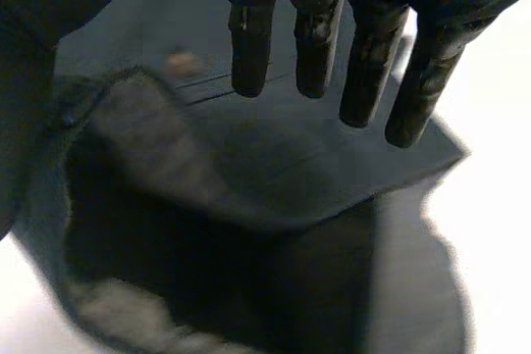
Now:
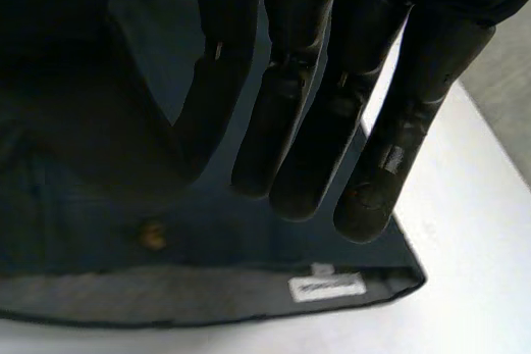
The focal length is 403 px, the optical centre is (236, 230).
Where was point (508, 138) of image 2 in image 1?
out of view
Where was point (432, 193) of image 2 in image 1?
[493, 75]
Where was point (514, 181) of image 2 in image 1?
out of view
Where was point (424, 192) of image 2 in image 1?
[484, 74]
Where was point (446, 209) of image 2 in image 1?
[508, 91]
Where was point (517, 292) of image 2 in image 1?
out of view
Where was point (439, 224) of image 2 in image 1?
[500, 106]
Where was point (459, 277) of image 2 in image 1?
[521, 157]
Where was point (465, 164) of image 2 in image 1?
[529, 44]
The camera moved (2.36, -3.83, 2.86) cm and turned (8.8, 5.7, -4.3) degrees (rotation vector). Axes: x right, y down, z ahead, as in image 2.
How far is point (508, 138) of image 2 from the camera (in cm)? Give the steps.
In image 1: out of view, so can't triangulate
Depth by eye ≈ 65.0 cm
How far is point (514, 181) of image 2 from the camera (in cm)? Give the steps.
In image 1: out of view, so can't triangulate
Depth by eye ≈ 61.6 cm
